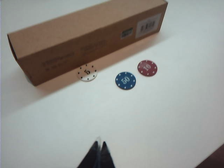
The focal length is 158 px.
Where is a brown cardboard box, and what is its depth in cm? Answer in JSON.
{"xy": [84, 33], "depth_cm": 26.1}
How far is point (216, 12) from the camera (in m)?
0.420
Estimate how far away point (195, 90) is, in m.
0.289
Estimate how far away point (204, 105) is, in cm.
27.4
